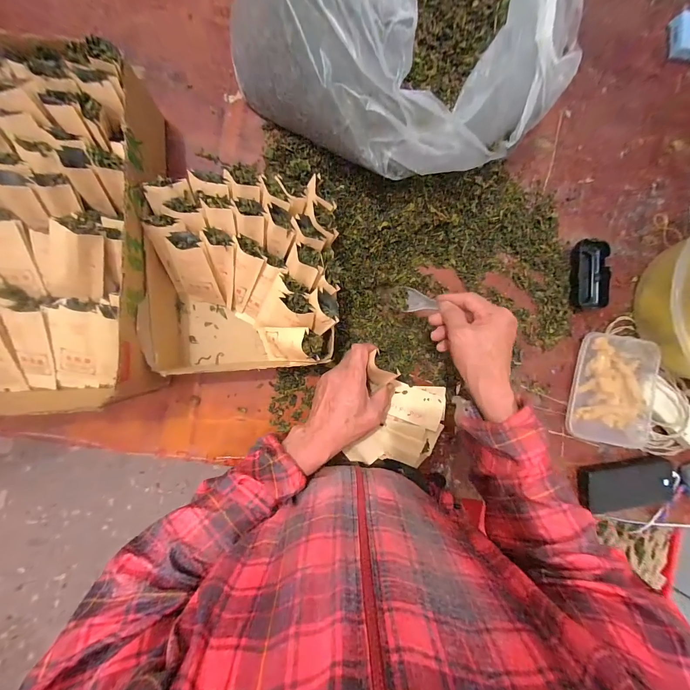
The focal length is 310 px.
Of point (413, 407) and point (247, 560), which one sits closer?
point (247, 560)

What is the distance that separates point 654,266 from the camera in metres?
0.486

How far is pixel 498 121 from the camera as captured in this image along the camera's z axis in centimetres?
38.5

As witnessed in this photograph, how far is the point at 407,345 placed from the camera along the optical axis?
0.478 meters

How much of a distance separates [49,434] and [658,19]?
1135 millimetres

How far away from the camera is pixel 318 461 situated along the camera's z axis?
0.361m

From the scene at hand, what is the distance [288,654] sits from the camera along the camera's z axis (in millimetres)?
194

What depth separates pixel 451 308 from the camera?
14.73 inches

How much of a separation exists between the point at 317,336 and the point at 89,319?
298 mm

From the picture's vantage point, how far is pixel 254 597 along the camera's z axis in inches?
9.50

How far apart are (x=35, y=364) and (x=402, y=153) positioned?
1.757 feet

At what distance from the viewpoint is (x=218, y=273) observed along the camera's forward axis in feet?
1.277

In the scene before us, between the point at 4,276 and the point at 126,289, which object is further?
the point at 4,276

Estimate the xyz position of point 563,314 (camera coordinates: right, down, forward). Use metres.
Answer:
(0.356, -0.050, 0.504)

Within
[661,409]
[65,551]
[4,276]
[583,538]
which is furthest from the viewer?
[65,551]

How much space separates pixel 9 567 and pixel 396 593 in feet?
5.471

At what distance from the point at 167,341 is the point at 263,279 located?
0.151 meters

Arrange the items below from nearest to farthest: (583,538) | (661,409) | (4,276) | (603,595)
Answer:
1. (603,595)
2. (583,538)
3. (4,276)
4. (661,409)

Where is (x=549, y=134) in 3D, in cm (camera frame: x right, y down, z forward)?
(33.3, -34.2, 50.3)

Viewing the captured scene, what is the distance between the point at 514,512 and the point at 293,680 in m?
0.263

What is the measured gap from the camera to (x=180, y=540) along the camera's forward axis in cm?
30.6

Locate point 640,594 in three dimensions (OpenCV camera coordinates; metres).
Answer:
(0.254, 0.215, 0.267)

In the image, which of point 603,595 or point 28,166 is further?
point 28,166
